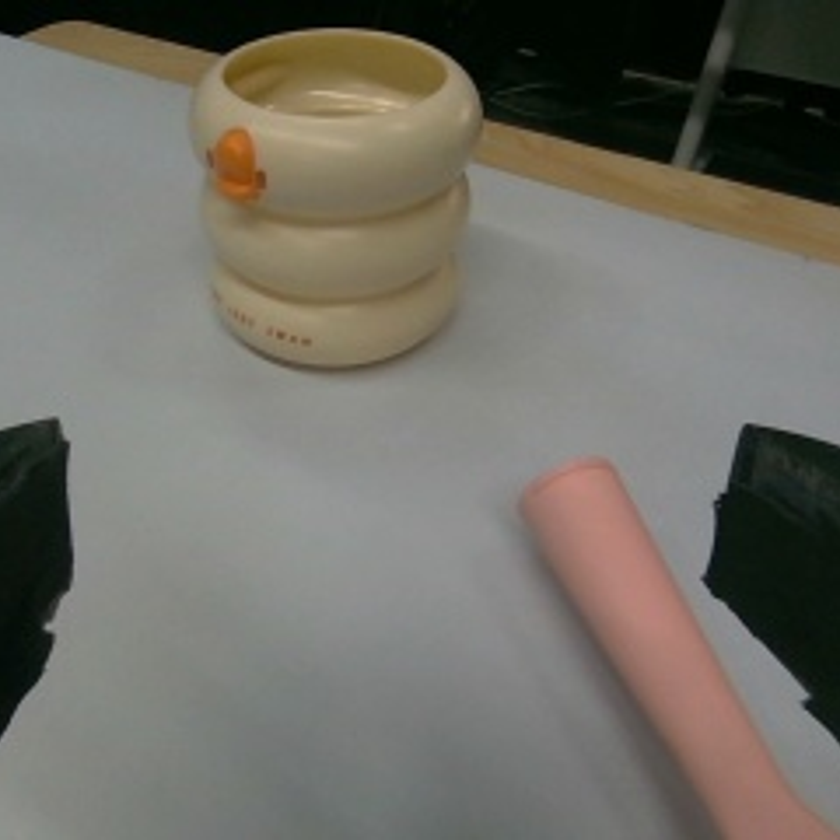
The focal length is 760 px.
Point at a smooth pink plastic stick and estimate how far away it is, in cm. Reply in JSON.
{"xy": [652, 638], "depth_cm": 18.4}
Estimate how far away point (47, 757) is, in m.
0.20
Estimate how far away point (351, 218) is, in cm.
24.9
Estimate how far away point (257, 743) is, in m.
0.20
